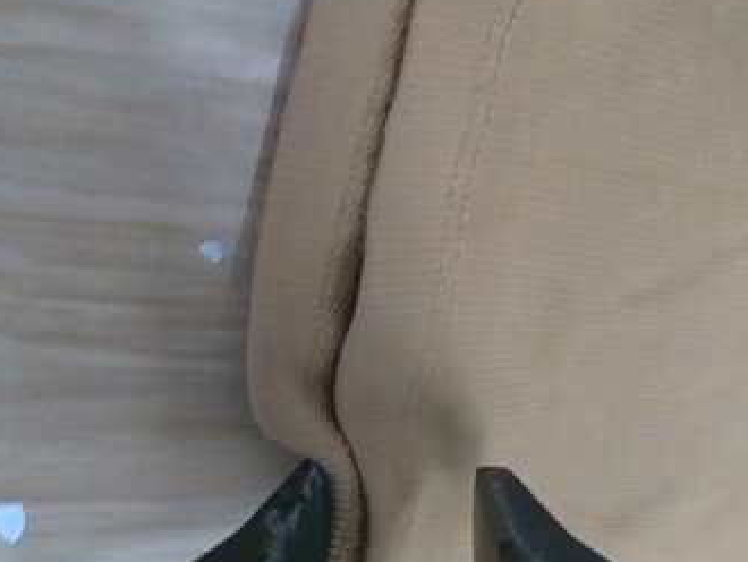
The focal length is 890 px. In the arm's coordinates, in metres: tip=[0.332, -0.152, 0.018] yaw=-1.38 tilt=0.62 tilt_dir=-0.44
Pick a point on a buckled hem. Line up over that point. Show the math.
Buckled hem: at (309, 311)
Going straight down, the gripper lands at: (391, 466)
Gap right in the image ≈ -0.013 m
Gap up in the image ≈ 0.030 m
Image right, in the arm's axes = (cos(yaw), sin(yaw)) = (cos(-1.38), sin(-1.38)) = (0.190, -0.982)
Image up, in the arm's axes = (-sin(yaw), cos(yaw)) = (0.982, 0.190)
Move = gap right × image right + gap up × image up = -0.013 × (0.190, -0.982) + 0.030 × (0.982, 0.190) = (0.027, 0.018) m
Goal = tip + move = (0.332, -0.152) + (0.027, 0.018) = (0.359, -0.134) m
Length of the move = √(0.027² + 0.018²) = 0.032 m
Lined up before the move (within 0.02 m)? 0.032 ≥ 0.02, so no
